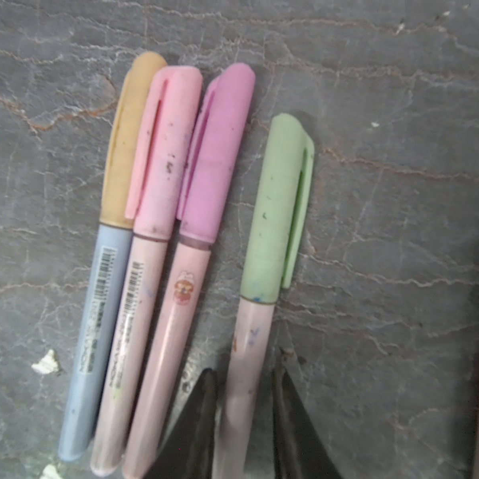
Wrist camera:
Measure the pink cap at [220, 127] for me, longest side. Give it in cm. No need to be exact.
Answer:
~6 cm
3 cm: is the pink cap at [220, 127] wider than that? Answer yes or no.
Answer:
no
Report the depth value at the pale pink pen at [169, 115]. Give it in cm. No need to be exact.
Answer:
~9 cm
